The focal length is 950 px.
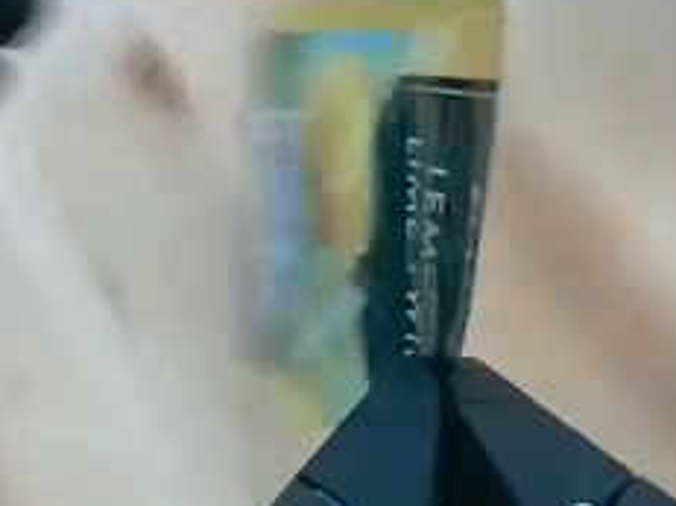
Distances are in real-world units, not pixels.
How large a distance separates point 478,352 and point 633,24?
59 millimetres

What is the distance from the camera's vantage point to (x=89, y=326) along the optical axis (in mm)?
178

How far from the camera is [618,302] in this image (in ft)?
0.484

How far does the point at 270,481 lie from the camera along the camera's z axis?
16.1 cm

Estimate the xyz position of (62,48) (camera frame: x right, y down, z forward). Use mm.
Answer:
(-54, -41, 190)

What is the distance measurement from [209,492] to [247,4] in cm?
8.9

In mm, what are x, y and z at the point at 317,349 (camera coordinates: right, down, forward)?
(-3, 16, 162)

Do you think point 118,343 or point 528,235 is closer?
point 528,235

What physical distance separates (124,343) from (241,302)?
0.95 inches

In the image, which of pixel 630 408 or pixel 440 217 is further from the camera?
pixel 630 408

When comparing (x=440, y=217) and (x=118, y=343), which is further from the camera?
(x=118, y=343)

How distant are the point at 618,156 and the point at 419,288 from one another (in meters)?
0.062

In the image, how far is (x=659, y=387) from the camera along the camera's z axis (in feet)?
0.471

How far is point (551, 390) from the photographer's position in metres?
0.149

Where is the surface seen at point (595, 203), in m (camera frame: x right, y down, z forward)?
(0.041, -0.008, 0.151)

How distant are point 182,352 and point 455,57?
8.8 centimetres

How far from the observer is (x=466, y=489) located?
0.088m

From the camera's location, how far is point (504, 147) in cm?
15.7

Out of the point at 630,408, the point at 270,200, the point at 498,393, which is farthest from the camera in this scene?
the point at 270,200

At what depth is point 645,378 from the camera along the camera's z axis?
0.144 m

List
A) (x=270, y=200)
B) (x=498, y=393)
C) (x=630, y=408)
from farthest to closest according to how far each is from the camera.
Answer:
(x=270, y=200) > (x=630, y=408) > (x=498, y=393)

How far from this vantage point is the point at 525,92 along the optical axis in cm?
15.8

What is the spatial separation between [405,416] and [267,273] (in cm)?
8.3
